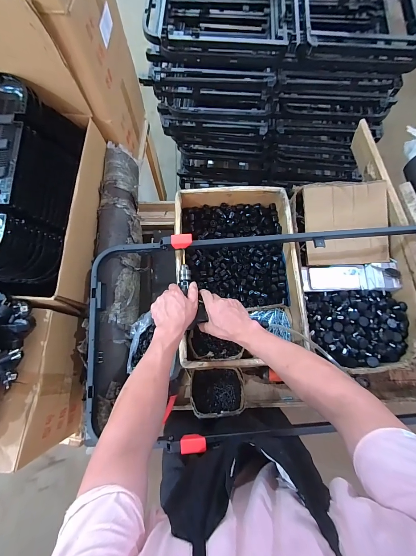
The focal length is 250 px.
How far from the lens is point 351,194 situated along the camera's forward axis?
82.3 cm

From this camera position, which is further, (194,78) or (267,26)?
(267,26)

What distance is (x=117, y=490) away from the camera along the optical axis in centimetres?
31.4

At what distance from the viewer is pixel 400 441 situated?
0.313 m

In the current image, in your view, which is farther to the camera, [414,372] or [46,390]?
[414,372]

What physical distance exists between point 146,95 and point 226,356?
1.742m

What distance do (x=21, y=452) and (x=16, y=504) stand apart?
1295 mm

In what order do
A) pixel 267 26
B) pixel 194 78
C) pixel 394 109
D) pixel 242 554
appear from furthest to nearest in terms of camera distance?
1. pixel 394 109
2. pixel 267 26
3. pixel 194 78
4. pixel 242 554

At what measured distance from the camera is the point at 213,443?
546mm

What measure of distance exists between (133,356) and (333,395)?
0.468 metres

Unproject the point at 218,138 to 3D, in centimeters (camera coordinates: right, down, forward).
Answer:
(5.6, -70.8, 127.8)

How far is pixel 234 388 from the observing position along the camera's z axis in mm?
776

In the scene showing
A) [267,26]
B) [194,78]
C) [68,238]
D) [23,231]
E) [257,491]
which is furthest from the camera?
[267,26]

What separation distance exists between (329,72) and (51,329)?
1345 mm

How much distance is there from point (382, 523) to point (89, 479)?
353 mm

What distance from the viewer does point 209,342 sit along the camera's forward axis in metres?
0.776

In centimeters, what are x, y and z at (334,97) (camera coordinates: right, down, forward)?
(58.3, -83.0, 116.0)

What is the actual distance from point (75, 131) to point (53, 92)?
0.103 metres

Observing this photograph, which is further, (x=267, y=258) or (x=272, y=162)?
(x=272, y=162)

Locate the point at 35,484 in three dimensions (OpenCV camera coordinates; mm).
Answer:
(-919, 1102, 1341)

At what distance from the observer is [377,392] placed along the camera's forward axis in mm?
819

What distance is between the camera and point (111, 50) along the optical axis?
710 millimetres

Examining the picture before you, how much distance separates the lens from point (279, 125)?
1.217m
